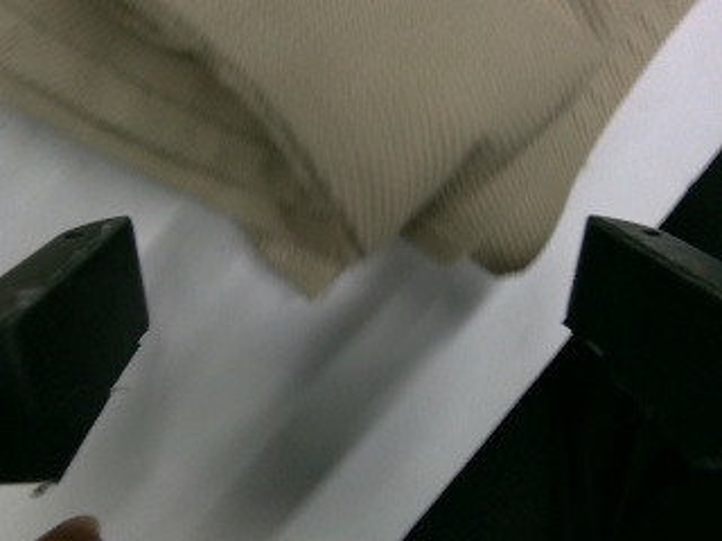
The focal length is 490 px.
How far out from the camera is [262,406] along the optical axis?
11.4cm

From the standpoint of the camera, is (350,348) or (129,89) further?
(350,348)

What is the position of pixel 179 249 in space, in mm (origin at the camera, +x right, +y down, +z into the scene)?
(-39, -5, 102)

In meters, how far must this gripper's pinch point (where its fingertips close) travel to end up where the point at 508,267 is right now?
0.04

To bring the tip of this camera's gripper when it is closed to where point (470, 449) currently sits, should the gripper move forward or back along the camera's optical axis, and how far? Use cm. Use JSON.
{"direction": "forward", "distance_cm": 2.3}

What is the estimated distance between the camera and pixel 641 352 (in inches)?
2.93

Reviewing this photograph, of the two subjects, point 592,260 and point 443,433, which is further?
point 443,433

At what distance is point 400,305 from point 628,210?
61 mm

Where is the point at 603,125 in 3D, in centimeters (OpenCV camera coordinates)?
(5.7, -3.4, 11.8)

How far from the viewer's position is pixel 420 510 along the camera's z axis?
0.432 ft

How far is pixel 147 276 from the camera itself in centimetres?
10.1

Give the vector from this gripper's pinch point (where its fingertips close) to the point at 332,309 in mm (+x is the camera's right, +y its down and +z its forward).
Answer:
(-5, 14, 5)

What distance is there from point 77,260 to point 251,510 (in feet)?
0.27

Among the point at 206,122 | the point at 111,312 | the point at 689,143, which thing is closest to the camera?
the point at 111,312

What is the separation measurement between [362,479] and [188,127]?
3.69 inches

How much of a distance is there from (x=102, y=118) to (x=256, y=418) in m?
0.07

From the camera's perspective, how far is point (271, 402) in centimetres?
11.5

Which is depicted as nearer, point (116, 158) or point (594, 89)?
point (116, 158)

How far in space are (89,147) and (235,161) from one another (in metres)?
0.03

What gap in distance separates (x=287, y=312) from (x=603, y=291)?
0.207ft

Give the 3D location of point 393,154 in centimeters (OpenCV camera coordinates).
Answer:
(0.6, -2.0, 8.6)

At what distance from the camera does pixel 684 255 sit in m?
0.07

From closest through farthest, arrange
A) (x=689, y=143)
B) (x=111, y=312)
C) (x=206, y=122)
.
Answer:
(x=111, y=312), (x=206, y=122), (x=689, y=143)

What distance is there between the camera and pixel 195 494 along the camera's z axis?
0.379 ft

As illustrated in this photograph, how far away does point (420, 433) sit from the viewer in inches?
4.96

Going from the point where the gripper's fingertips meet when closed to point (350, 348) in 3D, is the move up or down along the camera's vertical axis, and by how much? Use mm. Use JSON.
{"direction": "down", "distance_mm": 23}

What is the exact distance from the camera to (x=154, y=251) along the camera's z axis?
101mm
